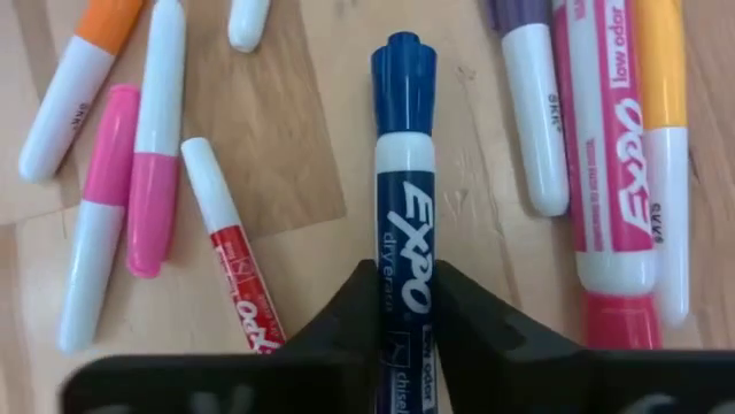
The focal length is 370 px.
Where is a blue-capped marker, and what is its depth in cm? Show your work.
Pixel: (404, 61)
Endpoints: (377, 223), (434, 223)
Span in the image = 434 − 377 = 57 px
True span ≈ 1.4 cm
Depth = focal length × true span ÷ span in the image = 370 × 1.4 ÷ 57 = 9.1 cm
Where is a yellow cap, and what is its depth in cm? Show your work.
Pixel: (659, 30)
Endpoints: (640, 65), (685, 61)
Span in the image = √((685 − 640)² + (65 − 61)²) = 45 px
True span ≈ 1.1 cm
Depth = focal length × true span ÷ span in the image = 370 × 1.1 ÷ 45 = 9.0 cm
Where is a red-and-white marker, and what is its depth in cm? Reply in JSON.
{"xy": [250, 299], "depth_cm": 10.7}
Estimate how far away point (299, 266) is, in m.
0.114
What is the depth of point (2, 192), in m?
0.129
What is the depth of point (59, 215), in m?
0.126
